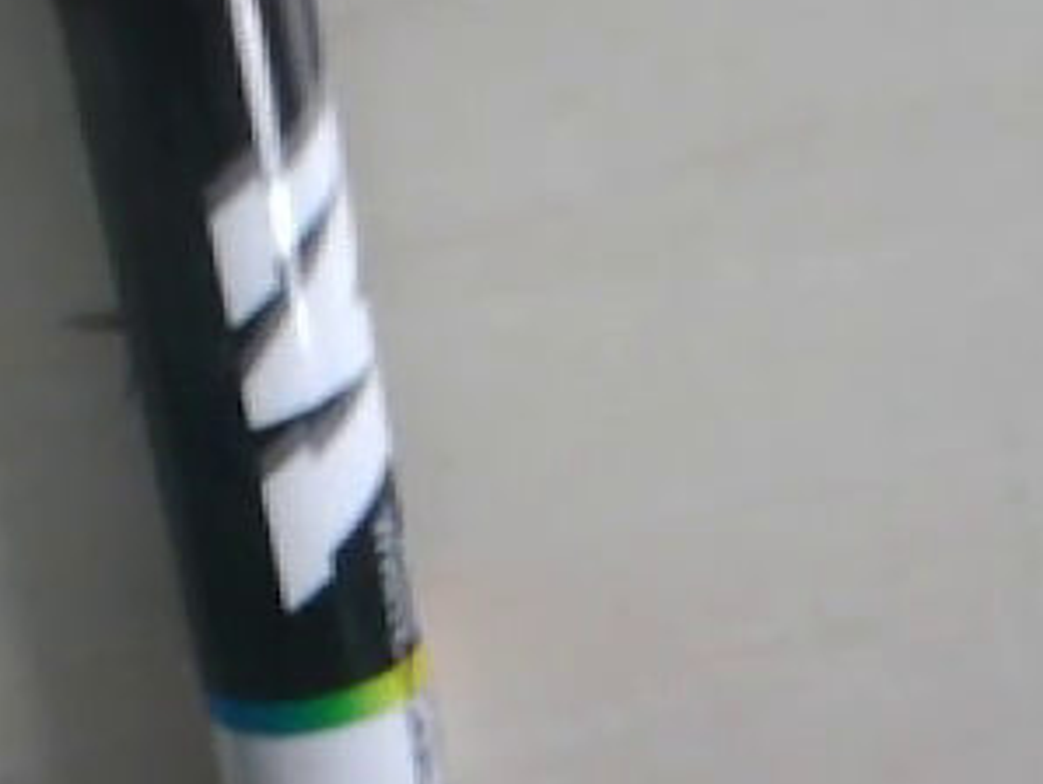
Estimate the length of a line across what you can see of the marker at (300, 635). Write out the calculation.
Physical size ~ 1.4 cm
Edges: (197, 658), (416, 611)
Size in the image = sqrt((416 - 197)**2 + (658 - 611)**2) = 224 px
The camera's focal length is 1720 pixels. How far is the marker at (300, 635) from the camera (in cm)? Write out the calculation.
Distance from the camera = focal length * physical size / size in the image = 1720 * 1.4 / 224 = 10.8 cm
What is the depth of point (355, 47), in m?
0.11
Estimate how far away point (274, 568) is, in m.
0.11
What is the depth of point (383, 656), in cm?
11.1
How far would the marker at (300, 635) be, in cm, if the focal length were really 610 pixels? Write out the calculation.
Distance from the camera = focal length * physical size / size in the image = 610 * 1.4 / 224 = 3.8 cm
